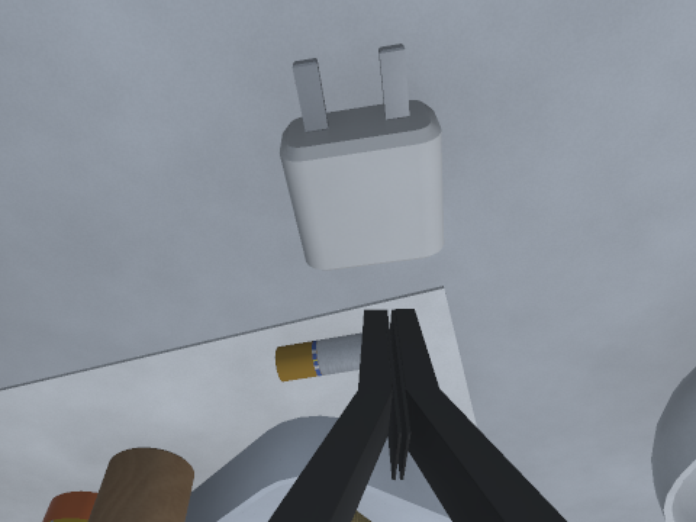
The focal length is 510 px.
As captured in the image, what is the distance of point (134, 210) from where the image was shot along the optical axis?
16.9cm

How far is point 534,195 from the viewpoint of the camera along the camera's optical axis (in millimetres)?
170

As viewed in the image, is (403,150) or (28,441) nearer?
(403,150)

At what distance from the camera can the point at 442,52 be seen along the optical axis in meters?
0.14

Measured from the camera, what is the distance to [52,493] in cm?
28.2

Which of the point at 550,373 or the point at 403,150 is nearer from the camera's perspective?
the point at 403,150

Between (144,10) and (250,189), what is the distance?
5.8 centimetres

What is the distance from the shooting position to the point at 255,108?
0.486 feet

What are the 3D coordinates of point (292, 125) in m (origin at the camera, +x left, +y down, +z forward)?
(0.016, -0.039, 0.144)

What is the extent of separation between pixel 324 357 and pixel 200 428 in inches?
3.57

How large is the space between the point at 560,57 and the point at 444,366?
0.428ft

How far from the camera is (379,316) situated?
0.10 metres

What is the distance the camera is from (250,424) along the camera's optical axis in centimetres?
24.5

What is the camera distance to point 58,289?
0.621ft

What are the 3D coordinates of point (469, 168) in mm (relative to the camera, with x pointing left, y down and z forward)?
(-39, -29, 163)

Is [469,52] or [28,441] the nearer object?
[469,52]

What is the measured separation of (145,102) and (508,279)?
5.47 inches
